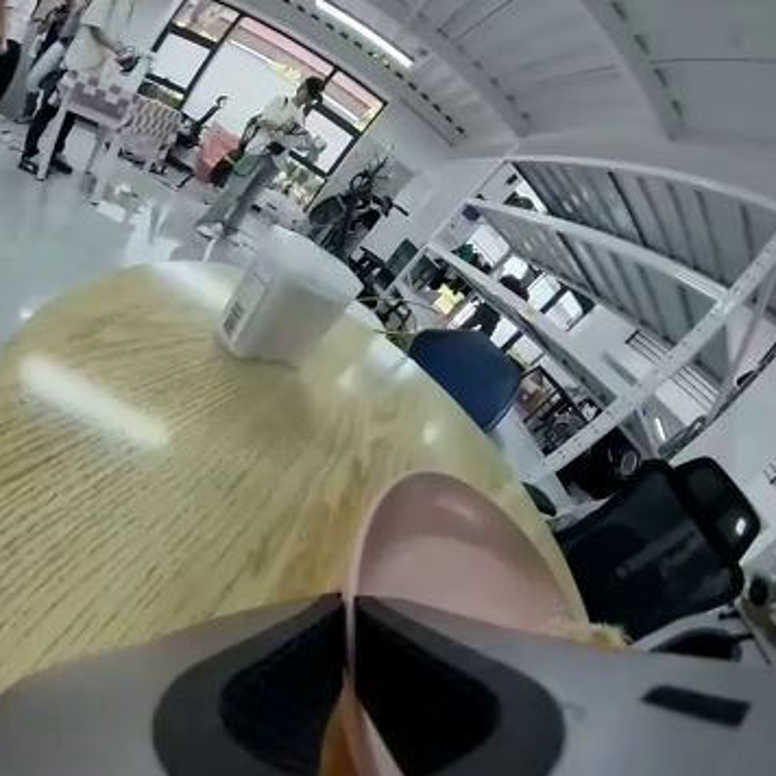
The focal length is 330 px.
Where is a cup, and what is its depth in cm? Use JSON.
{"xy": [284, 295], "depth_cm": 18.6}
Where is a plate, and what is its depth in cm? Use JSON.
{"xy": [467, 546], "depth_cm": 20.7}
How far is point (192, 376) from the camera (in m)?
0.180
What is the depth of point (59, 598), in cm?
7.9
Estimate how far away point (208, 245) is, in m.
2.452
